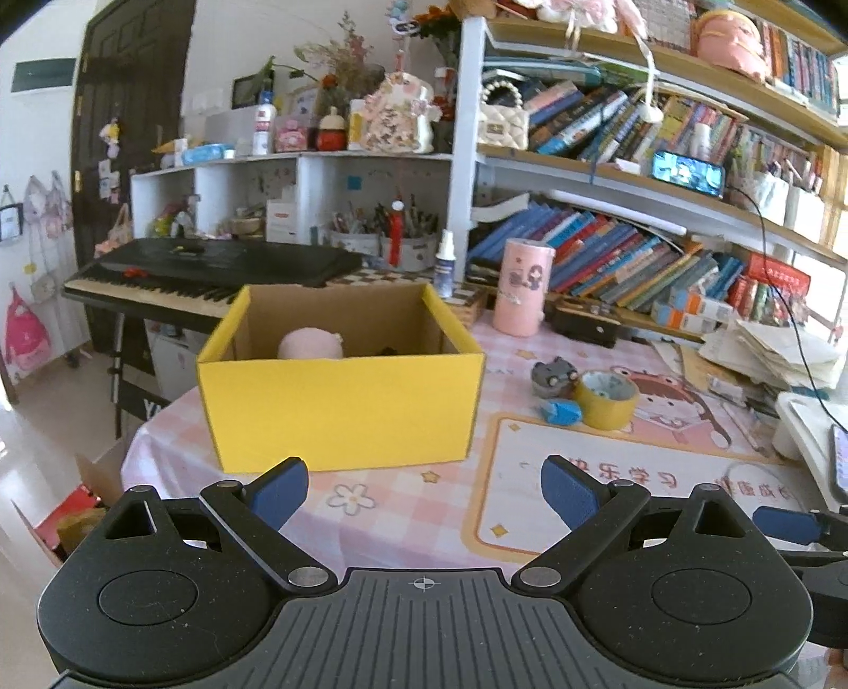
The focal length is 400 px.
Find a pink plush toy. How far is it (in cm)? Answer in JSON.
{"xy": [311, 345], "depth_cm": 43.0}
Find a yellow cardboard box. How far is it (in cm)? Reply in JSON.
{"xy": [339, 408], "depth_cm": 32.0}
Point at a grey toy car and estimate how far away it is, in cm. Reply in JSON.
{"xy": [553, 374], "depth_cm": 48.1}
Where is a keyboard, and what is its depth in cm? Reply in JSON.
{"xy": [212, 271], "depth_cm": 80.2}
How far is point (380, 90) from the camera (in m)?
0.667
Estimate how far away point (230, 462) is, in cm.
32.3
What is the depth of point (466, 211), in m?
0.739
